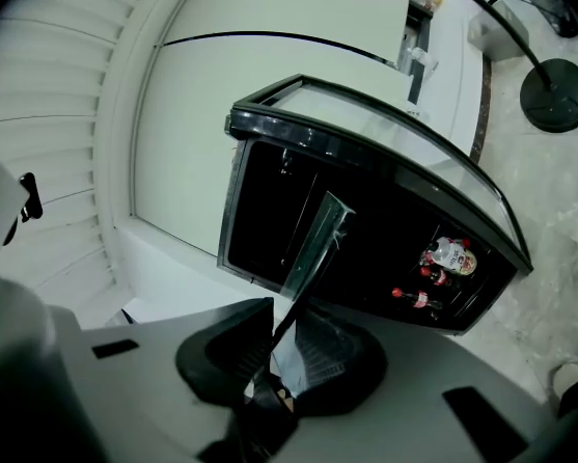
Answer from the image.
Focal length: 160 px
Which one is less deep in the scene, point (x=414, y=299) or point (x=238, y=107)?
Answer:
Between point (x=238, y=107) and point (x=414, y=299), the nearer to the camera turns out to be point (x=238, y=107).
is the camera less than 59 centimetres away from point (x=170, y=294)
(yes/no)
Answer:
No.
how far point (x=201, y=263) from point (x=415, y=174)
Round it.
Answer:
Measured in 3D, the distance from point (x=201, y=263) to point (x=415, y=174) is 145 centimetres.
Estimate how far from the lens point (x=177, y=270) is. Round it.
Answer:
Seen from the camera, point (x=177, y=270) lies at a depth of 118 centimetres.
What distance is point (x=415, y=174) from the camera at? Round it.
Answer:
Point (x=415, y=174) appears at a camera distance of 20 centimetres.
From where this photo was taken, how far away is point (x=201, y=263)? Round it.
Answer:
Point (x=201, y=263) is at a depth of 123 centimetres.
